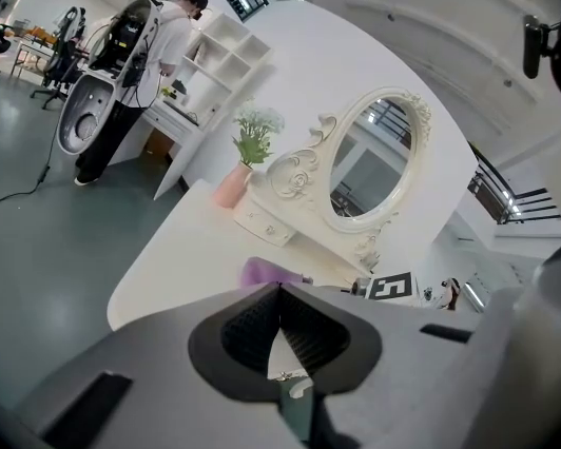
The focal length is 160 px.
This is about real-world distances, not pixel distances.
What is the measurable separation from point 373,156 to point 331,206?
10.291 ft

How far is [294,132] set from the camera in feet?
4.066

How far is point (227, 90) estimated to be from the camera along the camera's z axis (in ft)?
4.001

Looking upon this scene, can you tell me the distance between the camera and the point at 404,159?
8.485 feet

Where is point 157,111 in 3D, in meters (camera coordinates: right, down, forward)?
(-1.005, -0.900, 0.894)

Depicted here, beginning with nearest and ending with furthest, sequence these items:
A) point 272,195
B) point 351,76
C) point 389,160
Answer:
point 272,195 → point 351,76 → point 389,160

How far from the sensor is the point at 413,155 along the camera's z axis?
61.2 cm

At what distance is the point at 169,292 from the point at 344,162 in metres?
3.490

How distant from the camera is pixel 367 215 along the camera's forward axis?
714mm

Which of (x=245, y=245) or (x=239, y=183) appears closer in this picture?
(x=245, y=245)

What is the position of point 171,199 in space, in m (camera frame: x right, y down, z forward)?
(-1.133, -0.237, 1.436)

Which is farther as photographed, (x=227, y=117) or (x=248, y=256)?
(x=227, y=117)

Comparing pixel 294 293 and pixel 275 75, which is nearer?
pixel 294 293

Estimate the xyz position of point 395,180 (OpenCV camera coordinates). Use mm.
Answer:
(2367, -842, 2769)

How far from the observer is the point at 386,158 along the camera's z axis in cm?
271.5

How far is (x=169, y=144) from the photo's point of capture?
187.4cm

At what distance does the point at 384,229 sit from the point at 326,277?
0.442m

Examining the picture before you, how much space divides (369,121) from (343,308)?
3878 mm

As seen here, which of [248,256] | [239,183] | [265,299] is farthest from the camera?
[239,183]

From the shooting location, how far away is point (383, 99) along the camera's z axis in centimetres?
41.0

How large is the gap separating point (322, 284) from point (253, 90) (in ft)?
6.222

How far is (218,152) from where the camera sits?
60.39 inches

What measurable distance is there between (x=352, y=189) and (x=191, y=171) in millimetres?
3012
